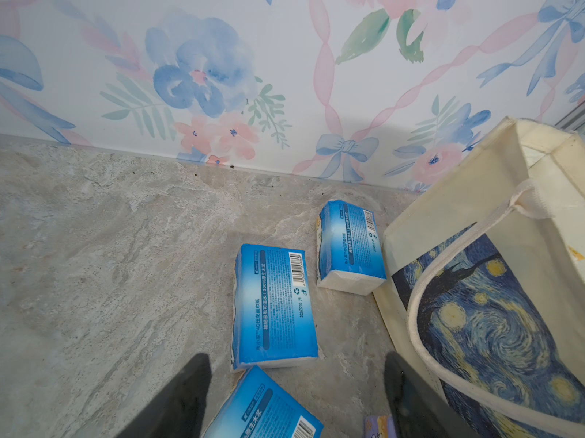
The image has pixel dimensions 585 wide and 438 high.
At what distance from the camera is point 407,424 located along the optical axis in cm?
7.6

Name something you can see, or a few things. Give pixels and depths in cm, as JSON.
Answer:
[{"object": "cream canvas tote bag", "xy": [484, 196], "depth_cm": 26.0}]

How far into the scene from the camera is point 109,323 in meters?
0.285

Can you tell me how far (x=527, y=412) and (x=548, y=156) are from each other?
28.8cm

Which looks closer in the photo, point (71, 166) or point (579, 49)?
point (71, 166)

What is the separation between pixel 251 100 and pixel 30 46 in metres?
0.279

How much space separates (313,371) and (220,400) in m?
0.119

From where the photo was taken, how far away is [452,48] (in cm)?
41.1

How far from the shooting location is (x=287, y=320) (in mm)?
277

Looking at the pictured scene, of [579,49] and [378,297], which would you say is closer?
[378,297]

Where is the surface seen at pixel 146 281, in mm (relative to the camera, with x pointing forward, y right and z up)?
(321, -189, -77)

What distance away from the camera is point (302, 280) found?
0.312 m

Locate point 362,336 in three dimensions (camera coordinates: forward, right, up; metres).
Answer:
(0.372, 0.107, -0.169)

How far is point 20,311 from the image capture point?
26.7cm

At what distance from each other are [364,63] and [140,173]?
404mm

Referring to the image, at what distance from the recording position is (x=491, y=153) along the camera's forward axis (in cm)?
25.3

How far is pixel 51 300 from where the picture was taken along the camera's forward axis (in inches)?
11.05

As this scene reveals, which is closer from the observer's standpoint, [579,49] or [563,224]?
[563,224]
